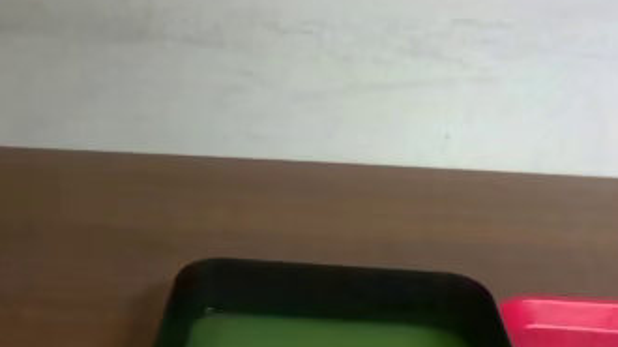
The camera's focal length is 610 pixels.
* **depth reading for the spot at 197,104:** 614 mm
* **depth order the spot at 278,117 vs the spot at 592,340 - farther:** the spot at 278,117
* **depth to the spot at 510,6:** 576 mm
